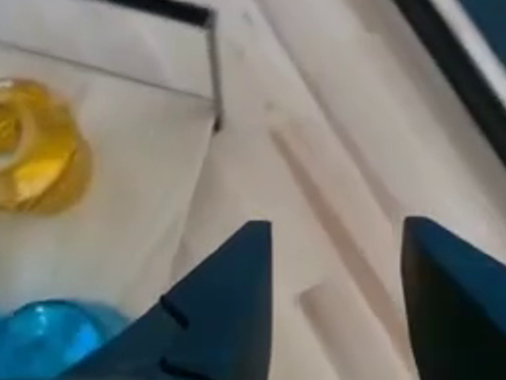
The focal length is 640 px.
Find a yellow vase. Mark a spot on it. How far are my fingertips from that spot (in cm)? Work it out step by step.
Where the fingertips would meet: at (340, 243), depth ≈ 10.9 cm
Yellow vase: at (14, 144), depth ≈ 32.0 cm
Forward = object depth − fingertip depth = 32.0 − 10.9 = 21.1 cm
Right of the fingertips ≈ -14.3 cm
Down from the fingertips ≈ -1.4 cm
Straight-line distance = √(forward² + right² + down²) = √(21.1² + (-14.3)² + (-1.4)²) = 25.5 cm
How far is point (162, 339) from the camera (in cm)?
6.4
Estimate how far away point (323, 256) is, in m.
0.45
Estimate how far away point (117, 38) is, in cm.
48.9
